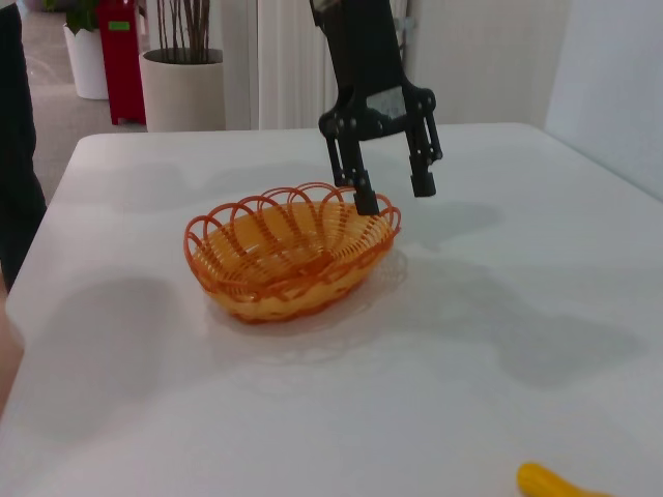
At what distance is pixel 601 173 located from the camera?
715 millimetres

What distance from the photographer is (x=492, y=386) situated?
0.37m

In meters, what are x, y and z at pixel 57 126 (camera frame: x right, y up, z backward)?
(-1.359, 0.597, -3.069)

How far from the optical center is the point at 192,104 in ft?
8.16

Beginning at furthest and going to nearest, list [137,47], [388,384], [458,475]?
[137,47], [388,384], [458,475]

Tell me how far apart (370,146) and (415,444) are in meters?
0.50

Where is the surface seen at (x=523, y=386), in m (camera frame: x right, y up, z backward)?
(0.110, -0.082, -0.375)

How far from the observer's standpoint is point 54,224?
55.6cm

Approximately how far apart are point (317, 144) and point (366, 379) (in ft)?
1.50

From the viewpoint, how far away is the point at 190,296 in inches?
17.92

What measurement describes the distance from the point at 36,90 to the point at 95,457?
12.646 ft

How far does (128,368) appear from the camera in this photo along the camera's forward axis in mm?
382

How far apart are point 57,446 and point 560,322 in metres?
0.32

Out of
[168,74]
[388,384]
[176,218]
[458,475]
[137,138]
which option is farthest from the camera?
[168,74]

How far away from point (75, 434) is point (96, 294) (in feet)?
0.47

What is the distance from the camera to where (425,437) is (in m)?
0.34

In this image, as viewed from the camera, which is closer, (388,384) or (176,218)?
(388,384)

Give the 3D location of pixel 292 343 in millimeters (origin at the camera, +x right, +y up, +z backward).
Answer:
(-30, -61, -408)

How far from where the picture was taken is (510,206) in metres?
0.62

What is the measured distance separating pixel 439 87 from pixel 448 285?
819 mm

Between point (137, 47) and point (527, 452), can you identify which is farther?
point (137, 47)

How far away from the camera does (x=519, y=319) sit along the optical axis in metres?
0.44

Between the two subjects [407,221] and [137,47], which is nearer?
[407,221]
